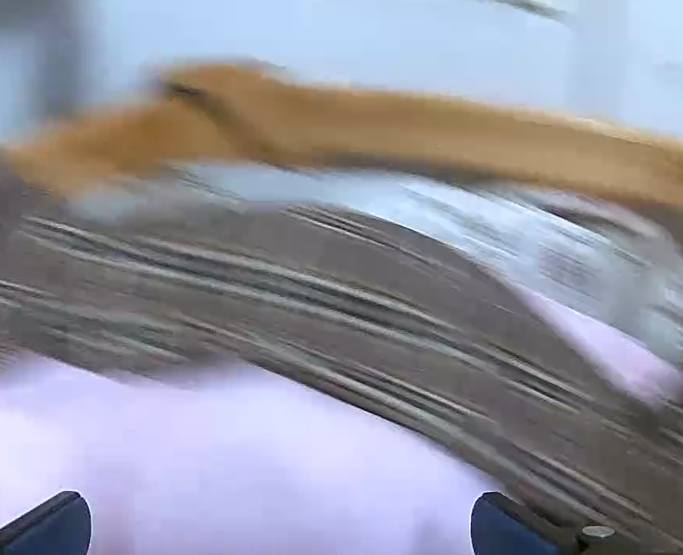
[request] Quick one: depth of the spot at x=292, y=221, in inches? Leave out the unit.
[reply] 10.9
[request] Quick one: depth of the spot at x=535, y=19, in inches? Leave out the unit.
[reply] 19.4
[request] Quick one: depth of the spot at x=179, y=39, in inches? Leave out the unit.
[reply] 22.9
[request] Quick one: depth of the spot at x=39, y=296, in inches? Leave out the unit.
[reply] 9.7
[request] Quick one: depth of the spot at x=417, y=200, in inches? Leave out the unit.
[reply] 15.9
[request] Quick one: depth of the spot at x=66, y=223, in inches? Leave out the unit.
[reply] 10.7
